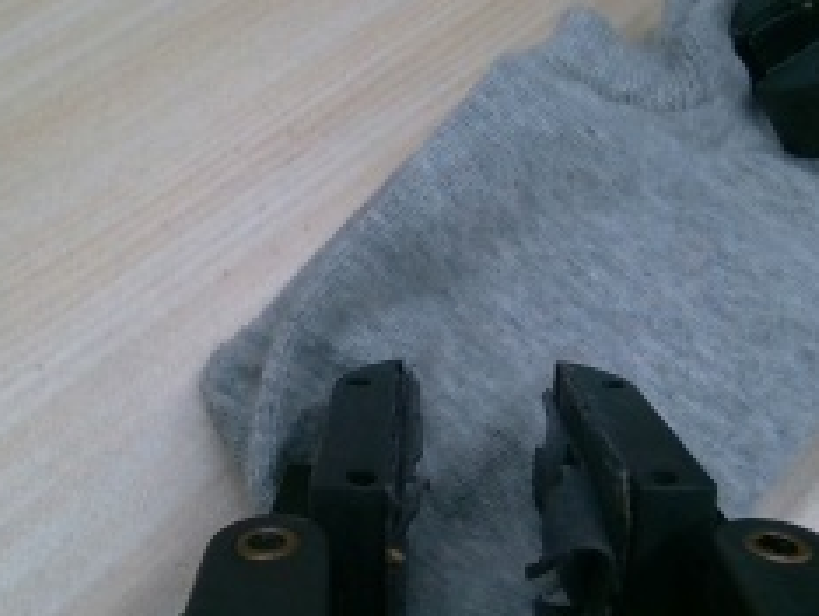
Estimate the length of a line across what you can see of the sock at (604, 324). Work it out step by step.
Real span ≈ 8.0 cm
Edges: (423, 148), (769, 485)
Span in pixels = sqrt((769 - 423)^2 + (485 - 148)^2) = 483 px
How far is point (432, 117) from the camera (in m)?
0.16
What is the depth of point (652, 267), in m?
0.13
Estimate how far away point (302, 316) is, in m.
0.10
